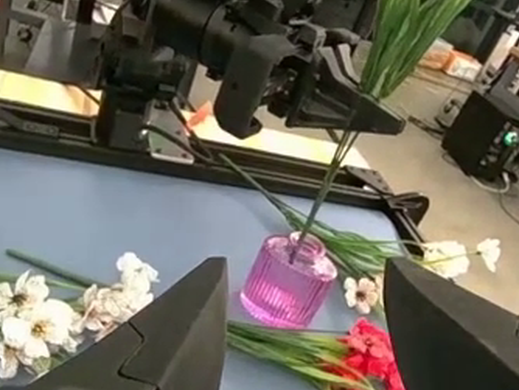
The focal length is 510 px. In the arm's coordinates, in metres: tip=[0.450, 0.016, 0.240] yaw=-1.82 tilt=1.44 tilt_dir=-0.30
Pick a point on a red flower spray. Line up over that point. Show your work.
Red flower spray: pixel (403, 19)
Spot straight below the gripper: below the picture
Gap right in the picture ≈ 0.060 m
Gap up in the picture ≈ 0.235 m
Picture right, in the arm's axes = (cos(yaw), sin(yaw)) = (cos(-1.82), sin(-1.82)) = (-0.247, -0.969)
Picture up, in the arm's axes = (-sin(yaw), cos(yaw)) = (0.969, -0.247)
Move = gap right × picture right + gap up × picture up = 0.060 × (-0.247, -0.969) + 0.235 × (0.969, -0.247) = (0.213, -0.116) m
Target = tip + move = (0.450, 0.016) + (0.213, -0.116) = (0.663, -0.100) m
Distance to move = √(0.213² + (-0.116)²) = 0.243 m
Already lined up (within 0.02 m)? 0.243 ≥ 0.02, so no
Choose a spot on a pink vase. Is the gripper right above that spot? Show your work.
Pink vase: pixel (288, 278)
Spot straight below the gripper: below the picture
Gap right in the picture ≈ 0.068 m
Gap up in the picture ≈ 0.249 m
Picture right, in the arm's axes = (cos(yaw), sin(yaw)) = (cos(-1.82), sin(-1.82)) = (-0.247, -0.969)
Picture up, in the arm's axes = (-sin(yaw), cos(yaw)) = (0.969, -0.247)
Move = gap right × picture right + gap up × picture up = 0.068 × (-0.247, -0.969) + 0.249 × (0.969, -0.247) = (0.224, -0.127) m
Target = tip + move = (0.450, 0.016) + (0.224, -0.127) = (0.674, -0.111) m
Distance to move = √(0.224² + (-0.127)²) = 0.257 m
Lined up (within 0.02 m)? 0.257 ≥ 0.02, so no
